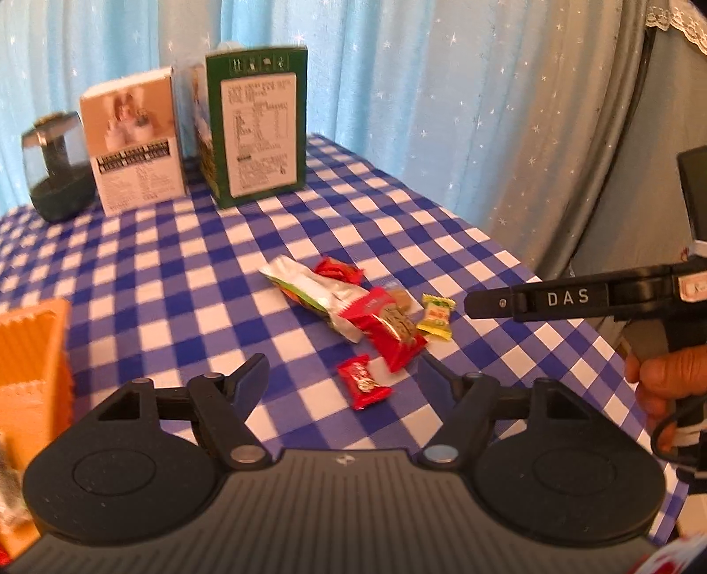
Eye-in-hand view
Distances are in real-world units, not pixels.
The Euclidean distance from point (526, 325) to point (132, 69) measures 86.3cm.
From where the picture was taken, point (269, 399) is about 22.4cm away.
Relative to the camera, point (288, 47) sits at a depth of 31.0cm.
